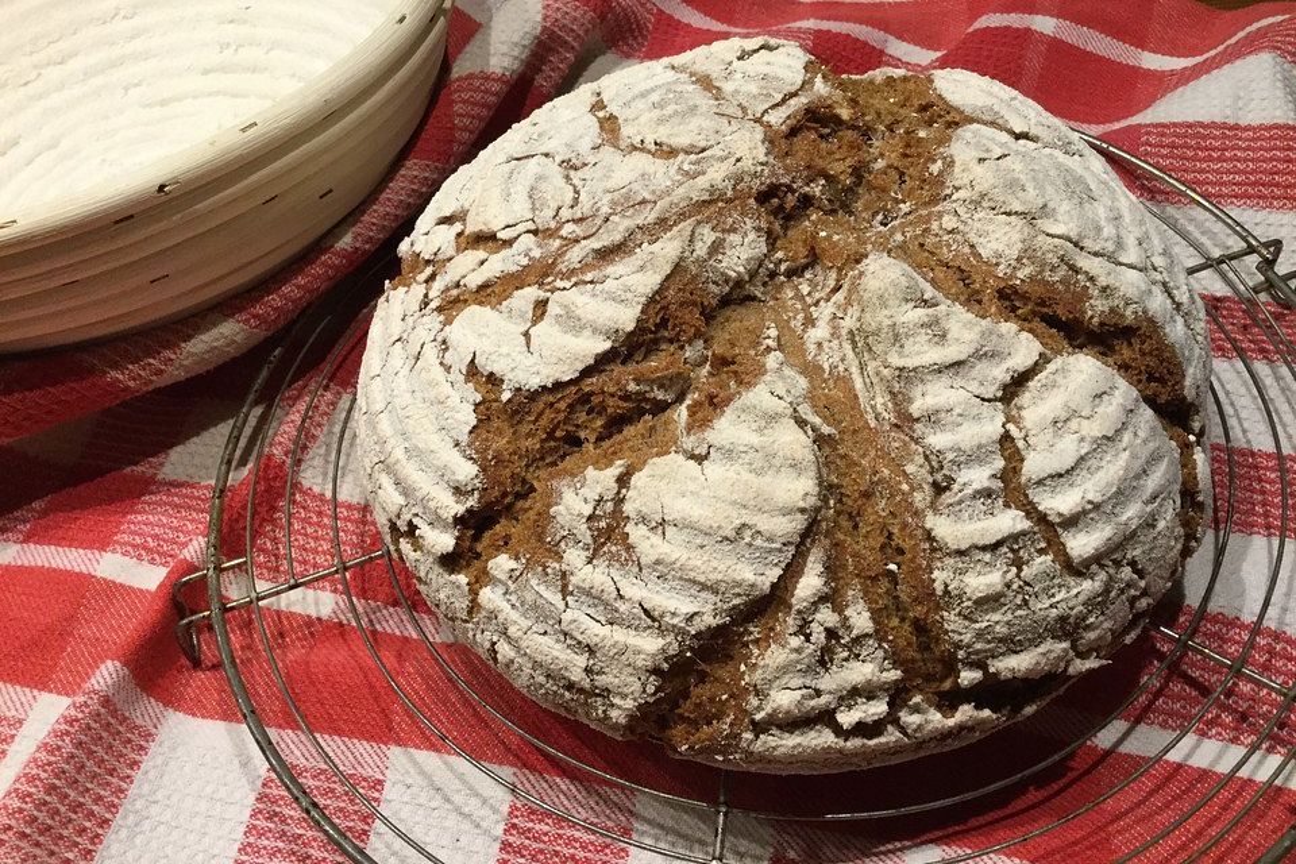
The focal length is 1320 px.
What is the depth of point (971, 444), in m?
0.352
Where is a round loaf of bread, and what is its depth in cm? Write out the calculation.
Position in the image: (790, 411)
Opposite edges: (365, 390), (1195, 424)
Size in pixels = sqrt((1195 - 365)^2 + (424 - 390)^2) = 831 px
Physical size: about 23.5 cm
Distance = focal length * physical size / size in pixels = 1320 * 23.5 / 831 = 37.3 cm
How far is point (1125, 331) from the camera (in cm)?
38.0
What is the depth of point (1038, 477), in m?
0.353
